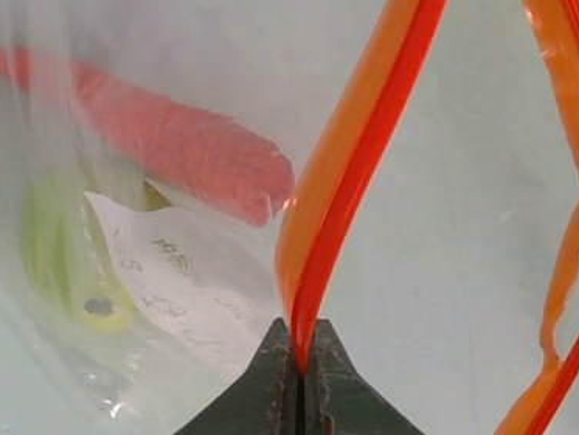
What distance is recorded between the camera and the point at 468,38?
1.221ft

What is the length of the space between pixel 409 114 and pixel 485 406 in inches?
7.17

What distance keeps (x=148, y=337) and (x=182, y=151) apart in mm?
92

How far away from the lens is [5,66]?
11.68 inches

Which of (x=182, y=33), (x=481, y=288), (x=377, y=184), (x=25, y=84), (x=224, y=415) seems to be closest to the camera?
(x=224, y=415)

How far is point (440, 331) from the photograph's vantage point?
38.2 cm

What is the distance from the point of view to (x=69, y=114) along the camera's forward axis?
30.7 cm

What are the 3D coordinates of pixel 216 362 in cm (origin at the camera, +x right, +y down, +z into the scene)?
(-3.7, 7.4, 33.9)

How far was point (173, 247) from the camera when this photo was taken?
0.33 m

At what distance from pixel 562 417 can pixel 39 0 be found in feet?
1.25

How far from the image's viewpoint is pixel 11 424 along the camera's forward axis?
30.8cm

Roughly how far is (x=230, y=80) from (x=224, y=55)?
0.01 metres

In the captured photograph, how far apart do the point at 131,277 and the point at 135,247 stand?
0.047ft

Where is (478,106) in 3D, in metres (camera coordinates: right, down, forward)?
(0.107, -0.062, 0.378)

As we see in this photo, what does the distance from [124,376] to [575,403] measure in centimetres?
28.5

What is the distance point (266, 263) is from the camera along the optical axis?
1.123 feet

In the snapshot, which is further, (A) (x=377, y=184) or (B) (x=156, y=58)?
(A) (x=377, y=184)

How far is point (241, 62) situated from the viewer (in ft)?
1.09

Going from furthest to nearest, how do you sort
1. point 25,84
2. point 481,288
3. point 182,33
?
1. point 481,288
2. point 182,33
3. point 25,84

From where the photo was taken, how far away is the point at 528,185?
39.4 cm

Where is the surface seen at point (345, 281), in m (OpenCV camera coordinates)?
(0.030, 0.035, 0.359)

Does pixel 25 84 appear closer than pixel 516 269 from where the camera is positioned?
Yes

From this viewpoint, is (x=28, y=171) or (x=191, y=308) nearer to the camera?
(x=28, y=171)
